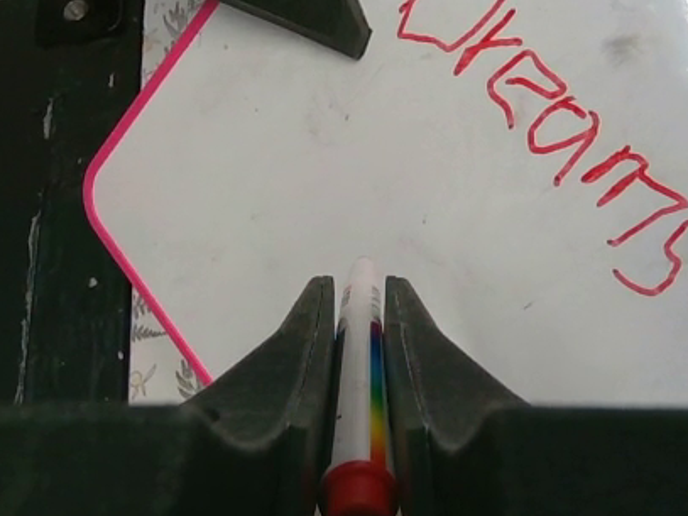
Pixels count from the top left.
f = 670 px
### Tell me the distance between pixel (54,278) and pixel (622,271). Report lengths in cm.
About 34.3 cm

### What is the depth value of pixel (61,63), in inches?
About 19.0 in

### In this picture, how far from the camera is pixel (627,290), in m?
About 0.231 m

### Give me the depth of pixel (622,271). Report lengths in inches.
About 9.1 in

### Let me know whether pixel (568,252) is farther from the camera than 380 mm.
No

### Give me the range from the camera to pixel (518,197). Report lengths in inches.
About 9.6 in

